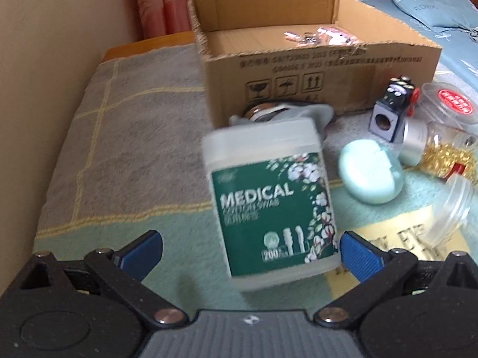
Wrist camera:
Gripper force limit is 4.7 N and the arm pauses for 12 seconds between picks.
Hey, how wide's the swab tub at <273, 201>? Measure in centimetres. 5.9
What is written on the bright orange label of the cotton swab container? The label is green; it says "MEDICAL COTTON SWAB".
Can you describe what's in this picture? A gripper with blue pads is at a container of cotton swabs, with an open cardboard box and various small items on a cloth-covered surface behind it.
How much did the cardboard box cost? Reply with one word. Unknown
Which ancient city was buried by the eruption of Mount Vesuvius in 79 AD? Pompeii was buried by the eruption of Mount Vesuvius in 79 AD.
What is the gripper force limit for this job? 4.7 N
